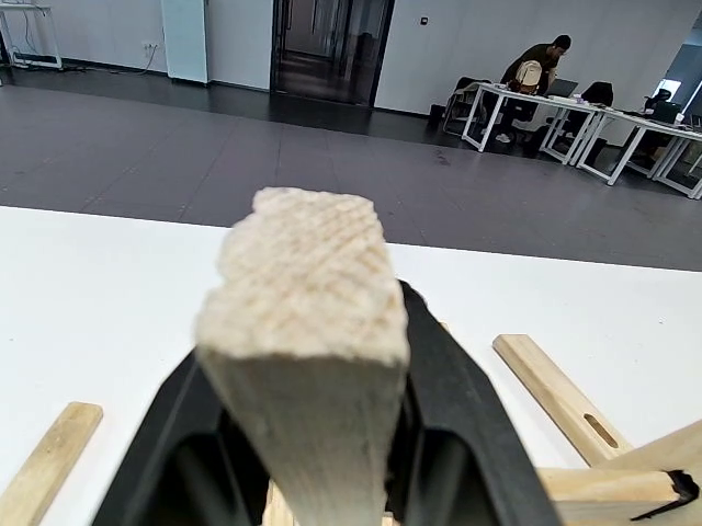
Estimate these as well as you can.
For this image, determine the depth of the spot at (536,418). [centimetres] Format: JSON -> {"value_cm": 29.3}
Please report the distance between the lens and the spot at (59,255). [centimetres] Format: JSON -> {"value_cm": 35.6}
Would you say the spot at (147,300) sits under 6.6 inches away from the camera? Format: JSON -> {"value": false}
